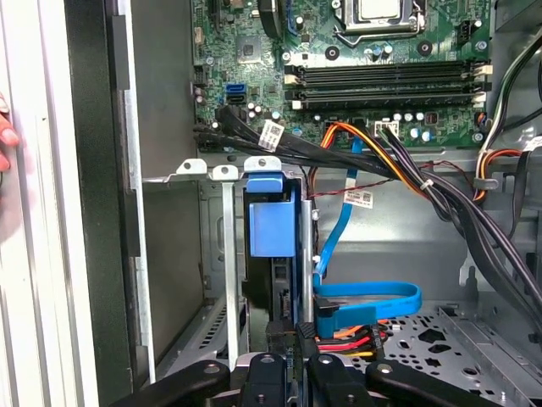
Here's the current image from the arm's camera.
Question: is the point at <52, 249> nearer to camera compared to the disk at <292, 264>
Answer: no

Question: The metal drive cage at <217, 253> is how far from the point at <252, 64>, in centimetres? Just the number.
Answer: 17.6

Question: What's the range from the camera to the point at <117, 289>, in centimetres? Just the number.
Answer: 15.4

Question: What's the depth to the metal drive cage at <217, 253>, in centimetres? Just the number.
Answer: 32.6

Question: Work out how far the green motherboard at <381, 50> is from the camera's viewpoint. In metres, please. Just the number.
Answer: 0.276

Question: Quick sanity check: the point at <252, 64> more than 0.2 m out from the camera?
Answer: yes

